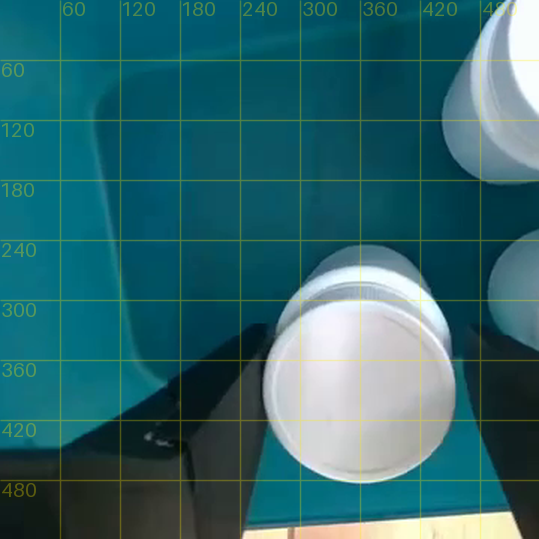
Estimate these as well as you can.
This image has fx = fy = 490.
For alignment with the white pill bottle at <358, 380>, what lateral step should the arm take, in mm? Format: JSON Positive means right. {"right_mm": -6}
